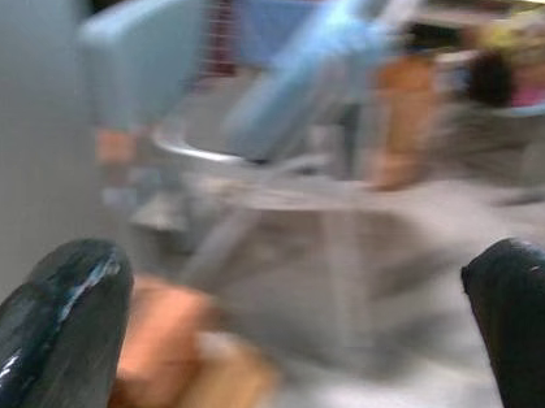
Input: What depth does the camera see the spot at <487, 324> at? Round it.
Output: Its depth is about 10 cm.
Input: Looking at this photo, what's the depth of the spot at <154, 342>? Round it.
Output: It's 85 cm away.
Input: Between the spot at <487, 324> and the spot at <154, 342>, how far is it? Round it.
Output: It's about 81 cm.
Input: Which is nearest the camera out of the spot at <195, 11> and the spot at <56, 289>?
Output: The spot at <56, 289> is in front.
